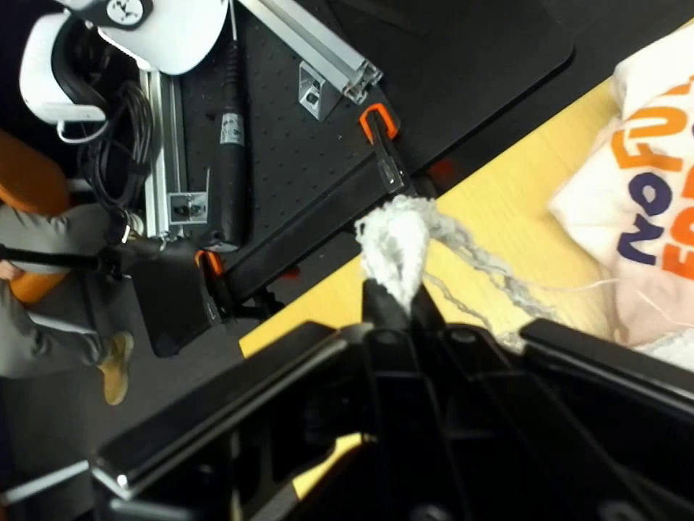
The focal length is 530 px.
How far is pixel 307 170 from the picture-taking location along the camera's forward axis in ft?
1.963

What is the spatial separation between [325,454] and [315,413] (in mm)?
10

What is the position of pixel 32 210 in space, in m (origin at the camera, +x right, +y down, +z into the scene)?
(-1.008, -0.159, 1.632)

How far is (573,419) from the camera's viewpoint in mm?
95

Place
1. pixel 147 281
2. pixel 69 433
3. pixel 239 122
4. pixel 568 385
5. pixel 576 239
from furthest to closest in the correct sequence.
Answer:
pixel 69 433
pixel 147 281
pixel 239 122
pixel 576 239
pixel 568 385

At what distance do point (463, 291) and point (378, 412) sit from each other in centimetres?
41.7

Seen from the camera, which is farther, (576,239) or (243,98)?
(243,98)

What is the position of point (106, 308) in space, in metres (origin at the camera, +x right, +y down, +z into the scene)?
(-0.943, 0.189, 2.018)

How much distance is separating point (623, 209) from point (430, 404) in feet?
1.276

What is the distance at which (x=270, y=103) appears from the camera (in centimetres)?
63.5

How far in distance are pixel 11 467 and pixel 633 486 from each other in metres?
2.756

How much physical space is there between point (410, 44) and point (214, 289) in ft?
1.162

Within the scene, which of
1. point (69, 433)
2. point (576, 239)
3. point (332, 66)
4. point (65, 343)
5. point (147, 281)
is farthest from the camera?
point (69, 433)

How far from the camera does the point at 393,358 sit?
0.387 feet

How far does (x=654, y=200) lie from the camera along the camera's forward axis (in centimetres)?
41.3

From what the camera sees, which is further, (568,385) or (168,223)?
(168,223)

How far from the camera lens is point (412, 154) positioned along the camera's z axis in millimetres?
542

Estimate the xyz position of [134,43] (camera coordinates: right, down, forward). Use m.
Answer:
(-0.244, -0.248, 0.592)

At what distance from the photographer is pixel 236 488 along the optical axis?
0.088 m

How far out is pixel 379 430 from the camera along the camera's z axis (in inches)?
3.50

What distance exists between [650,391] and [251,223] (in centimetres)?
55.7

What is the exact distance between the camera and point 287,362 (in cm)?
11.4

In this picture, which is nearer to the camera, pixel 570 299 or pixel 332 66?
pixel 570 299
